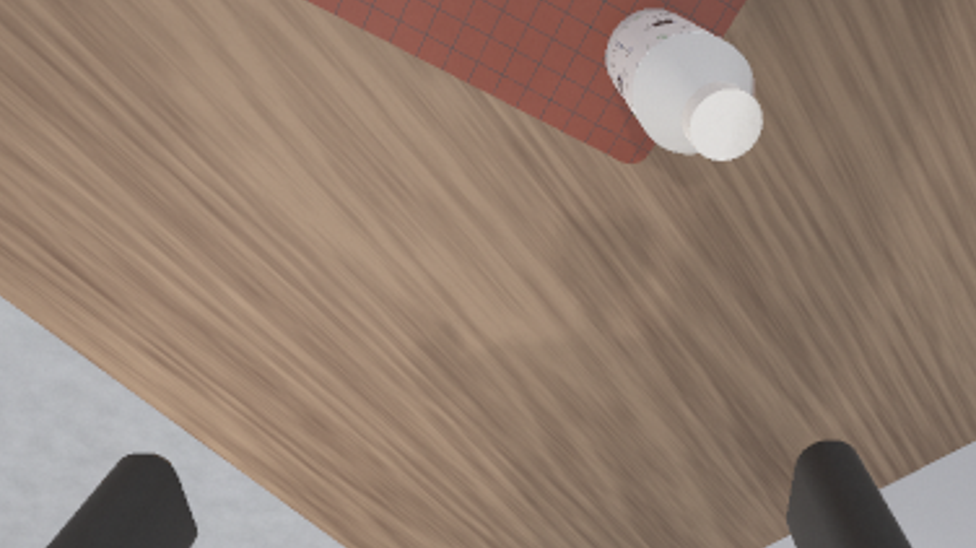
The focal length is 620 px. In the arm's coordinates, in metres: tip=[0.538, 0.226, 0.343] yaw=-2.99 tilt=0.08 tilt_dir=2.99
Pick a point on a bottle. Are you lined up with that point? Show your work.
Bottle: at (683, 84)
Where the gripper would land: (501, 88)
Gap right in the image ≈ 0.081 m
Gap up in the image ≈ 0.028 m
Image right, in the arm's axes = (cos(yaw), sin(yaw)) = (cos(-2.99), sin(-2.99)) = (-0.989, -0.151)
Image up, in the arm's axes = (-sin(yaw), cos(yaw)) = (0.151, -0.989)
Move = gap right × image right + gap up × image up = 0.081 × (-0.989, -0.151) + 0.028 × (0.151, -0.989) = (-0.076, -0.040) m
Target = tip + move = (0.538, 0.226) + (-0.076, -0.040) = (0.462, 0.186) m
Distance to move = √((-0.076)² + (-0.040)²) = 0.086 m
Lined up (within 0.02 m)? 0.086 ≥ 0.02, so no
